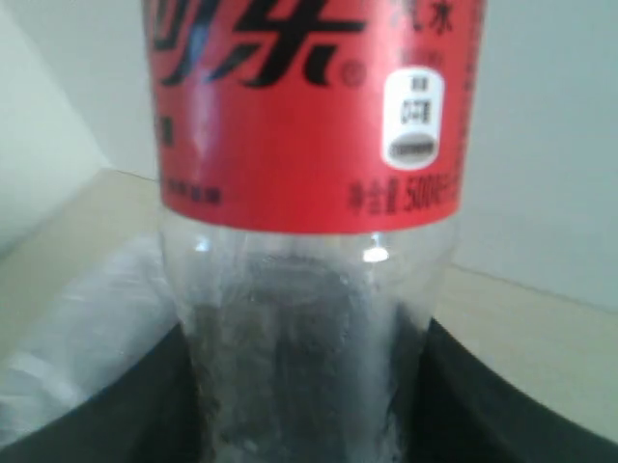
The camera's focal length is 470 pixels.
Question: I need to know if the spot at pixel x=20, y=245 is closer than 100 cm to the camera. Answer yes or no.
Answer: Yes.

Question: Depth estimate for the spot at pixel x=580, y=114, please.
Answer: 38.6 cm.

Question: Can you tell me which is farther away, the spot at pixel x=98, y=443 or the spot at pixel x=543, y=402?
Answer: The spot at pixel x=543, y=402.

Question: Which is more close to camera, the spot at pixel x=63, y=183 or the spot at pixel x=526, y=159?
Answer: The spot at pixel x=526, y=159.

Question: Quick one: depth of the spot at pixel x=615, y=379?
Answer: 46.1 cm.

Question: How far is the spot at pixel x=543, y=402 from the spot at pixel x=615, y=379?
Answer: 7.4 cm.

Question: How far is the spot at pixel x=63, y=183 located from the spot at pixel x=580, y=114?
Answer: 70.4 cm.

